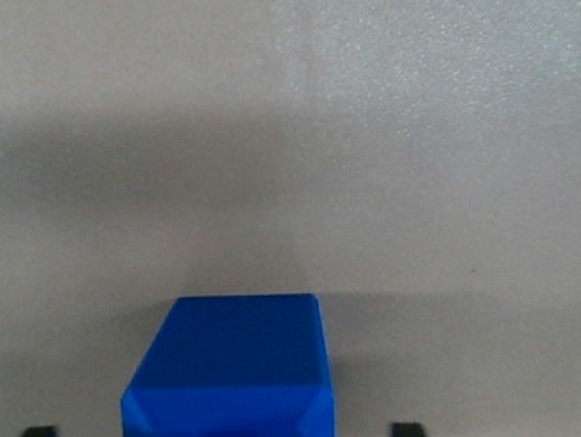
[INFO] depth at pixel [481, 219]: 20.6 cm
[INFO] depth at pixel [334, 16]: 19.5 cm
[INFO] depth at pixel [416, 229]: 20.6 cm
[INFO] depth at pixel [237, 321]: 18.7 cm
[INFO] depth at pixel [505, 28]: 19.6 cm
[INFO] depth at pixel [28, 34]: 19.5 cm
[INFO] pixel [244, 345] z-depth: 16.9 cm
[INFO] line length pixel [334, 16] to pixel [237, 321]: 9.4 cm
